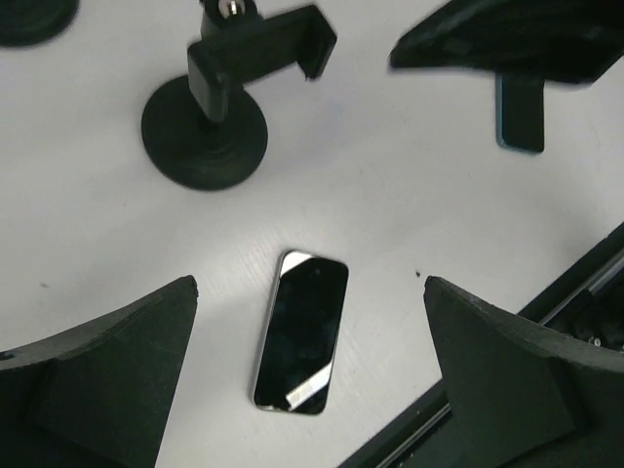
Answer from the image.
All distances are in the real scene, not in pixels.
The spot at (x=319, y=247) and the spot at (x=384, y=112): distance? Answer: They're about 17.1 cm apart.
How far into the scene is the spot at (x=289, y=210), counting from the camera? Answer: I'd say 37.3 cm.
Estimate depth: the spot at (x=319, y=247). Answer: Looks like 37.8 cm.
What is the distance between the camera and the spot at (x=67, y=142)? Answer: I'd estimate 31.8 cm.
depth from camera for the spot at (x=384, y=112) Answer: The spot at (x=384, y=112) sits about 42.3 cm away.
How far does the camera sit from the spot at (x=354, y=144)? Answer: About 40.5 cm from the camera.
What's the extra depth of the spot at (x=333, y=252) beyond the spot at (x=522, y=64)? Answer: 23.3 cm farther.
